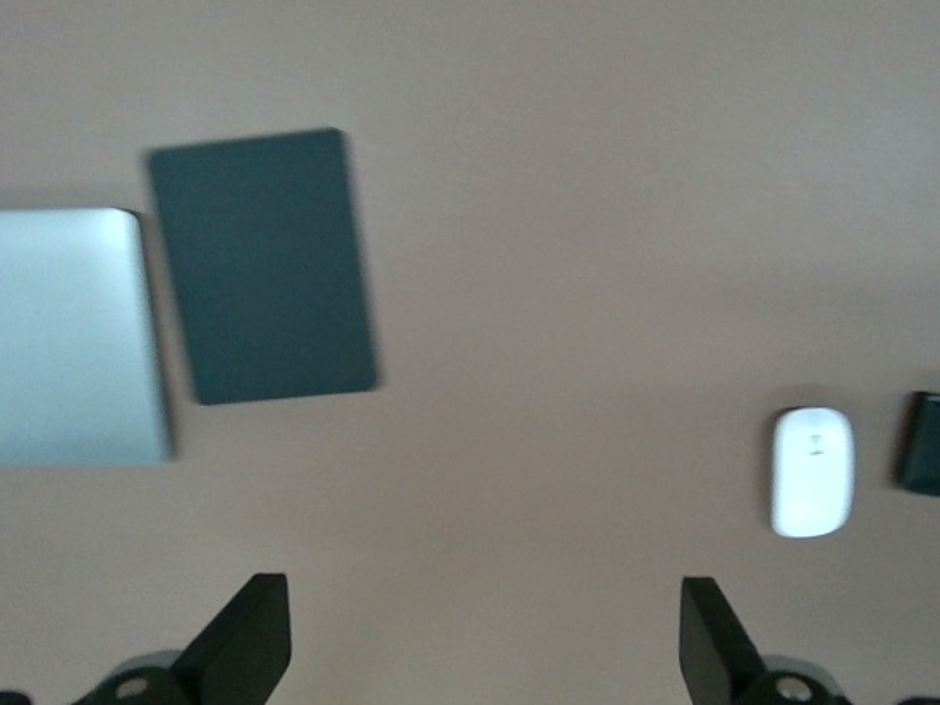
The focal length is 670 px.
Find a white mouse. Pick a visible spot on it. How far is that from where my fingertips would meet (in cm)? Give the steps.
Where the fingertips would meet: pixel (484, 611), depth ≈ 16.4 cm
White mouse: pixel (813, 439), depth ≈ 52.6 cm
Forward = object depth - fingertip depth = 52.6 - 16.4 = 36.2 cm
Right of the fingertips ≈ 23.8 cm
Down from the fingertips ≈ 0.1 cm
Straight-line distance = sqrt(forward^2 + right^2 + down^2) = sqrt(36.2^2 + 23.8^2 + 0.1^2) = 43.3 cm
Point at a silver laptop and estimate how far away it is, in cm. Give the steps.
Pixel: (64, 351)
Edge pixels: (70, 210), (70, 465)
Size in pixels = 465 - 210 = 255 px
True size ≈ 21.4 cm
Depth = focal length * true size / size in pixels = 670 * 21.4 / 255 = 56.2 cm
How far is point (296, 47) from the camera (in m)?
0.495
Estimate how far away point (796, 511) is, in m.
0.543
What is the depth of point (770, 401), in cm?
54.5
